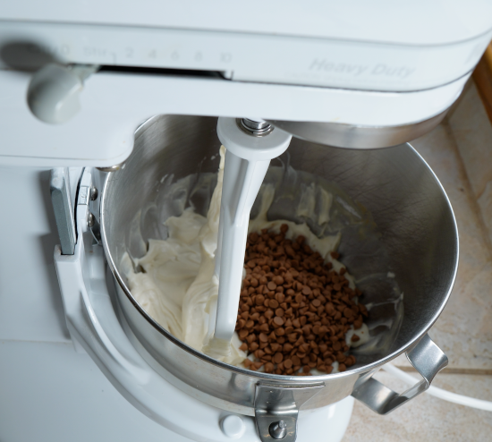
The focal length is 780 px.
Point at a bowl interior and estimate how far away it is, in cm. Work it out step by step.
Position in the image: (361, 212)
Edge pixels: (125, 164), (455, 258)
Apparent span = √((455 - 125)² + (258 - 164)²) = 343 px
True span ≈ 25.2 cm
Distance from the camera = focal length · true span / apparent span = 780 · 25.2 / 343 = 57.3 cm
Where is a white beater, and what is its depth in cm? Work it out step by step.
Position in the image: (237, 212)
Edge pixels: (216, 357), (253, 121)
Apparent span = √((253 - 216)² + (357 - 121)²) = 239 px
True span ≈ 12.6 cm
Distance from the camera = focal length · true span / apparent span = 780 · 12.6 / 239 = 41.1 cm
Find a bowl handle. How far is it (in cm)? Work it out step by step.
Position in the image: (394, 399)
Edge pixels: (365, 404), (442, 352)
Apparent span = √((442 - 365)² + (404 - 352)²) = 93 px
True span ≈ 5.8 cm
Distance from the camera = focal length · true span / apparent span = 780 · 5.8 / 93 = 48.6 cm
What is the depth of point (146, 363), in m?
0.480
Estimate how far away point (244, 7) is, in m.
0.311
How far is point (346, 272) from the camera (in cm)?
64.5
